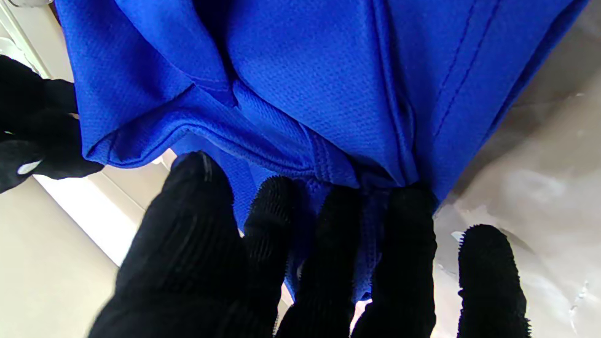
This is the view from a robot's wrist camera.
Pixel (36,316) — depth? Use centimetres. A rough figure will do. Digits only. -> 42
Depth of the shirt located at (316,45) from the viewer? Use centimetres. A rough figure will do. Digits only. -> 10
I need to know: is pixel (394,131) nearer the camera than pixel (26,90) is? Return a boolean. -> true
camera to pixel (341,27) distance pls
Use centimetres. A rough figure will do. Digits only. -> 9
